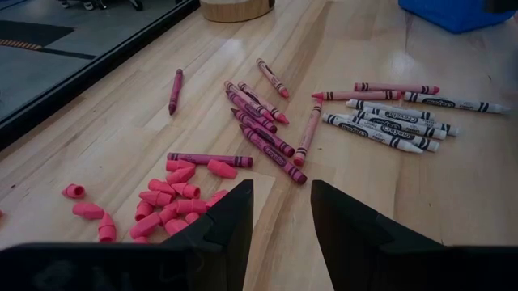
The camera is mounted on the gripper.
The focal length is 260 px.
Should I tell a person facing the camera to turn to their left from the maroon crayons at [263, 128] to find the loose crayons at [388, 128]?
yes
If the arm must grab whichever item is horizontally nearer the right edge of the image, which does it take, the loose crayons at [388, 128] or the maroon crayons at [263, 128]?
the loose crayons
